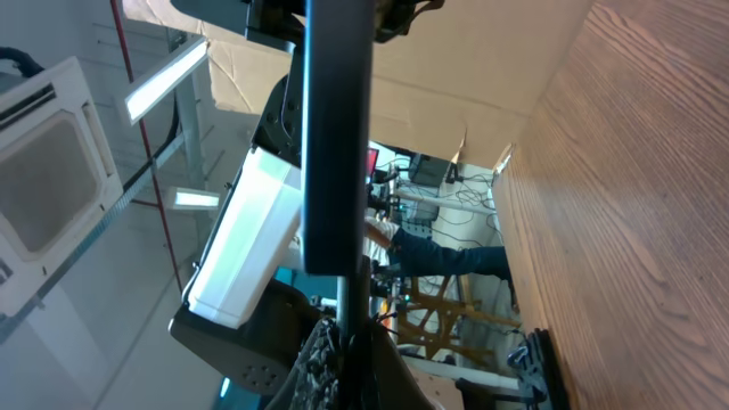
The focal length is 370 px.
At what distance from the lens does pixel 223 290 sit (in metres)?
0.31

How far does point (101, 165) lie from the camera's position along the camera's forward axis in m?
2.33

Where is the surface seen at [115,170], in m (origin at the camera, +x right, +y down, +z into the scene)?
(-1.641, -0.221, 2.451)

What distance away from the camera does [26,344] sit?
279.1 centimetres

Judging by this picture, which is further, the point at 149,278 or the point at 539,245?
the point at 149,278

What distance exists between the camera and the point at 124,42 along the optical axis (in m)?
2.98

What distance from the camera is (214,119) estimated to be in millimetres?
4644

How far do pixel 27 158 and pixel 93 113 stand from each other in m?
0.48

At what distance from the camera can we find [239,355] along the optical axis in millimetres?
327

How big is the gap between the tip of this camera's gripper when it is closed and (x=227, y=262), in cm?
22.8

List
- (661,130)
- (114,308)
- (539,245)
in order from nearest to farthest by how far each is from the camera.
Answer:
(661,130)
(539,245)
(114,308)

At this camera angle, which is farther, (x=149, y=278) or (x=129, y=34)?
(x=149, y=278)

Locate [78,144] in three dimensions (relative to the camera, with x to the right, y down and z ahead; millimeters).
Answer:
(-1627, -341, 2103)

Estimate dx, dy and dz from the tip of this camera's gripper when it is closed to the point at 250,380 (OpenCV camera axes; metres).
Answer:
(-0.103, 0.129, 0.245)

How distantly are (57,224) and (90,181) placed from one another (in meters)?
0.32

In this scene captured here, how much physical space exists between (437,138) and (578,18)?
324 mm

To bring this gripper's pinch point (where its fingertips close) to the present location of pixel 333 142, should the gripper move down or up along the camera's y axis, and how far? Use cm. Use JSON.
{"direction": "up", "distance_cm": 4.3}

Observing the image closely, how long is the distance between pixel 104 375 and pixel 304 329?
14.613 feet

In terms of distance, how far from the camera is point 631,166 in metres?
0.45

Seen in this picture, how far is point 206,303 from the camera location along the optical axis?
0.32m

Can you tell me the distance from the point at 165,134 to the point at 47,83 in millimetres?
2131

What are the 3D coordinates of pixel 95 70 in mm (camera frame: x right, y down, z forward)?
(-2151, -1078, 2959)

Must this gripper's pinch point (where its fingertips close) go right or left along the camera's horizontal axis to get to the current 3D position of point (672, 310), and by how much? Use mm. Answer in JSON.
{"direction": "right", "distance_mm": 303}

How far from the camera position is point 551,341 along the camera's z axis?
0.52 metres

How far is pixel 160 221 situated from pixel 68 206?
87.82 inches

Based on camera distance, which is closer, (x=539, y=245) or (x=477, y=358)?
(x=539, y=245)

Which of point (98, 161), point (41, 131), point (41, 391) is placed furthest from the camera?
point (41, 391)
